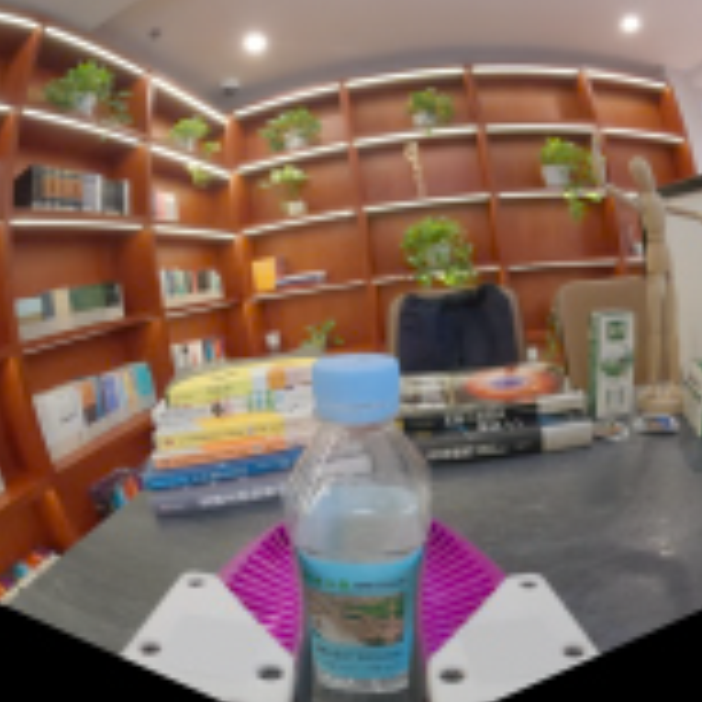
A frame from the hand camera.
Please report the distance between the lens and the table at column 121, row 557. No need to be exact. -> Approximately 27 cm.
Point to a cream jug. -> I don't see a cream jug.
